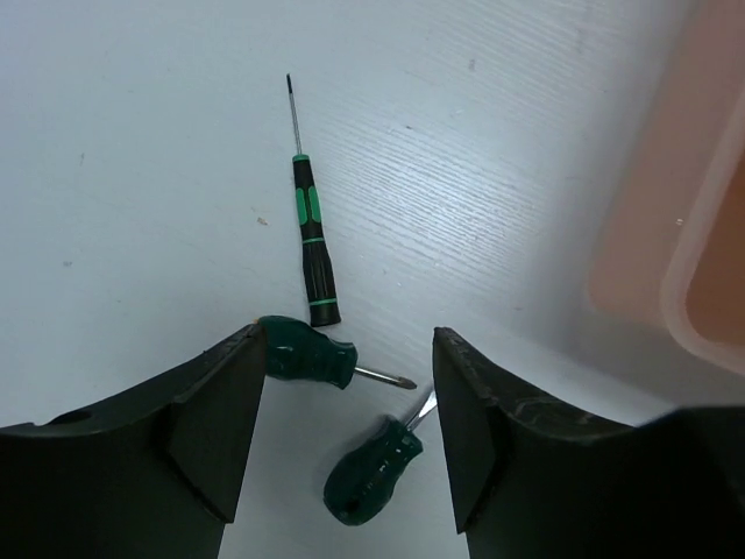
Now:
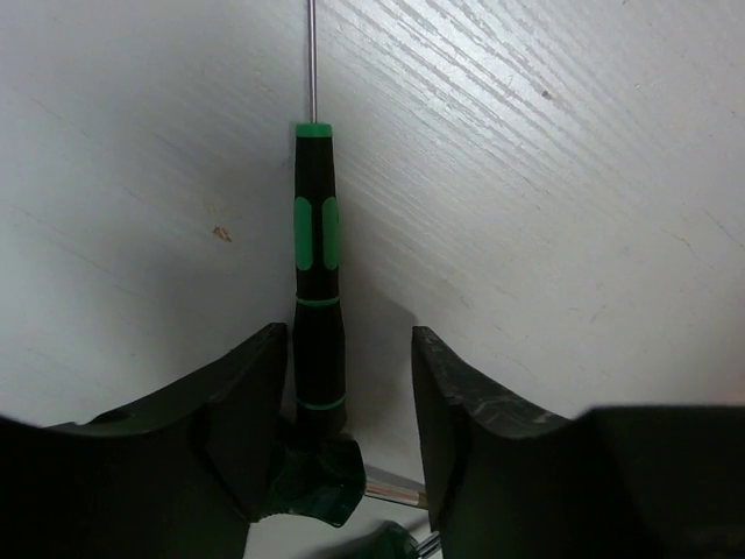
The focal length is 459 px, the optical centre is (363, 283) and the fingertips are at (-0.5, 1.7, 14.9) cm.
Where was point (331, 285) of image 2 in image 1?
[317, 230]
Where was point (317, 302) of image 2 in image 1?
[310, 240]
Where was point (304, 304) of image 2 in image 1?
[304, 242]
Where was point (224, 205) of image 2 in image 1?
[261, 206]
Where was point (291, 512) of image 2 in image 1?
[304, 379]
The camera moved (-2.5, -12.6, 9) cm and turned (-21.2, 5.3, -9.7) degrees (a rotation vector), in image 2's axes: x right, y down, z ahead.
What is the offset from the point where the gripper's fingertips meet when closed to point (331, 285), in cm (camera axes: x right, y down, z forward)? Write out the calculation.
Same point in image 1: (317, 230)
Lens distortion: small
Without the rotation = (317, 230) rotated by (21.2, -5.3, 9.7) degrees = (291, 27)
Disparity in y = 27 - 285 = -258 px
Pixels from centre = 27 - 283 = -256 px
Depth = (focal length * move down - pixels from centre * move ahead) / disparity = (459 * (-12.6) - (-256) * 9) / (-258) = (-5783.4 - (-2304)) / (-258) = -3479.4 / (-258) = 13.5 cm
Right of the camera = (x - centre x) * depth / focal length = (331 - 363) * 13.5 / 459 = -0.9 cm
Down from the camera = (y - centre y) * depth / focal length = (285 - 283) * 13.5 / 459 = 0.1 cm
From the fingertips = (right, down, depth) - fingertips = (-0.9, 0.1, 13.5) - (-0.5, 1.7, 14.9) = (-0.4, -1.6, -1.4) cm
Between the fingers? no
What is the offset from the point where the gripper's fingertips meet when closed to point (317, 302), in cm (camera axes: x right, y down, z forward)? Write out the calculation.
Same point in image 1: (310, 240)
Lens distortion: small
Without the rotation = (310, 240) rotated by (21.2, -5.3, 9.7) degrees = (282, 38)
Disparity in y = 38 - 302 = -264 px
Pixels from centre = 38 - 283 = -245 px
Depth = (focal length * move down - pixels from centre * move ahead) / disparity = (459 * (-12.6) - (-245) * 9) / (-264) = (-5783.4 - (-2205)) / (-264) = -3578.4 / (-264) = 13.6 cm
Right of the camera = (x - centre x) * depth / focal length = (317 - 363) * 13.6 / 459 = -1.4 cm
Down from the camera = (y - centre y) * depth / focal length = (302 - 283) * 13.6 / 459 = 0.6 cm
From the fingertips = (right, down, depth) - fingertips = (-1.4, 0.6, 13.6) - (-0.5, 1.7, 14.9) = (-0.9, -1.1, -1.3) cm
Between the fingers? maybe
